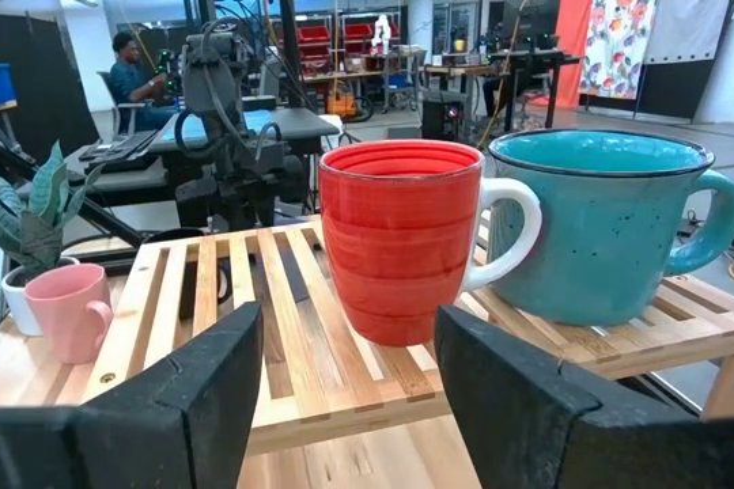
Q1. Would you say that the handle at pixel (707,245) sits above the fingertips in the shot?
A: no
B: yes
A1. B

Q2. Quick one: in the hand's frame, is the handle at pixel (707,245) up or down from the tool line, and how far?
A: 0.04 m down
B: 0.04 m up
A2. A

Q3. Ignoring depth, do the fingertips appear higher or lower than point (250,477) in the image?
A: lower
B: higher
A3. B

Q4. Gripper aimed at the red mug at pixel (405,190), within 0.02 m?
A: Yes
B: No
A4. B

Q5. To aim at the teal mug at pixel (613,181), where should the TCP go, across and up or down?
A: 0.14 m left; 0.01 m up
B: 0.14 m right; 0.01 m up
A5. B

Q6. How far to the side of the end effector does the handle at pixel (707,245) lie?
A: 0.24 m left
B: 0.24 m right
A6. B

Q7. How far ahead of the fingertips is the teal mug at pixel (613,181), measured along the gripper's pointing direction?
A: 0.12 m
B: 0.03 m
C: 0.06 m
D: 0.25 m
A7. A

